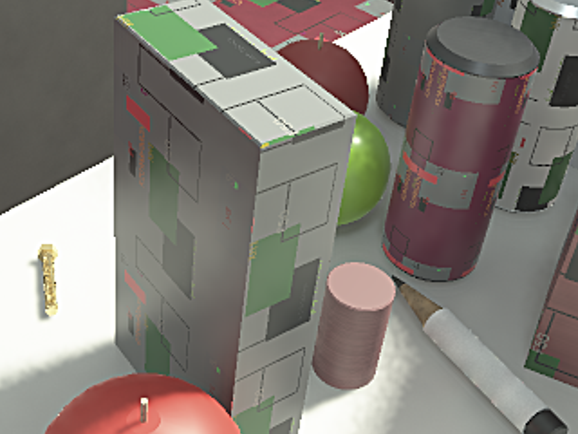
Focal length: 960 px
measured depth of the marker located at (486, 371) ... 448 mm.
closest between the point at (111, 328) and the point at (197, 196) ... The point at (197, 196).
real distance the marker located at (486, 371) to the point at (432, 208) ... 84 mm.
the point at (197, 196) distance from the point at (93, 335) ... 150 mm.
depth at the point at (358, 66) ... 572 mm.
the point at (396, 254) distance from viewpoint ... 509 mm.
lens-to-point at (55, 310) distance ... 459 mm.
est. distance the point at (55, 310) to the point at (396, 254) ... 178 mm.
